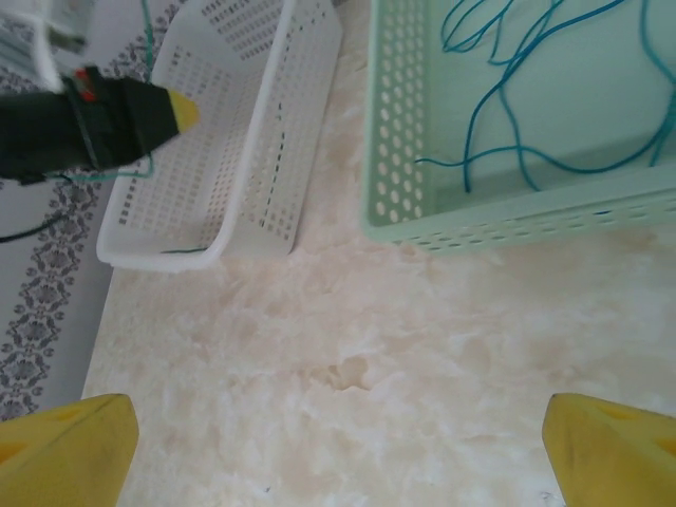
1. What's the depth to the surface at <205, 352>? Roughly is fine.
47 centimetres
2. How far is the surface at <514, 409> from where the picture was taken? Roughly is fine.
25 centimetres
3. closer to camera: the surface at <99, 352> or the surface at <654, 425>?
the surface at <654, 425>
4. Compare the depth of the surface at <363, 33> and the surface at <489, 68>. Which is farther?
the surface at <363, 33>
